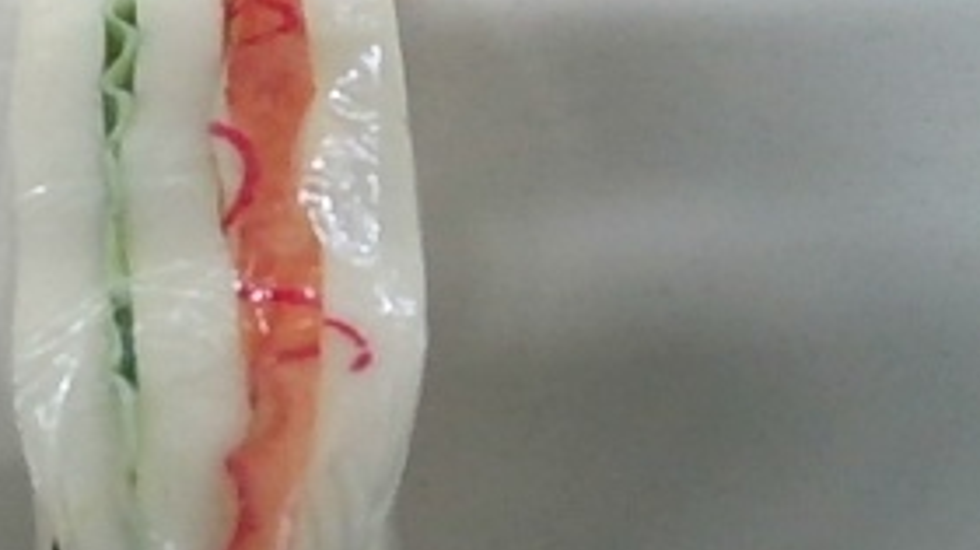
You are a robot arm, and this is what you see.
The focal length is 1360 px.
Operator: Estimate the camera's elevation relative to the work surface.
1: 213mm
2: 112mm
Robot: 1
